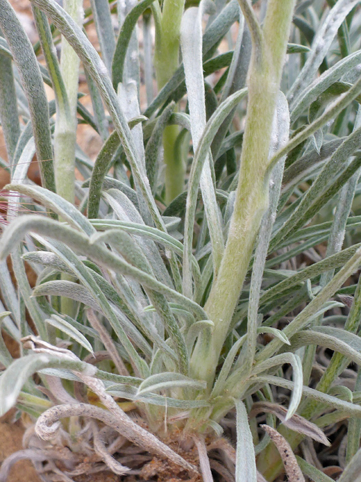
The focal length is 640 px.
The dry brown leaf at [292, 422] appears at a camera distance of 9.8 inches.
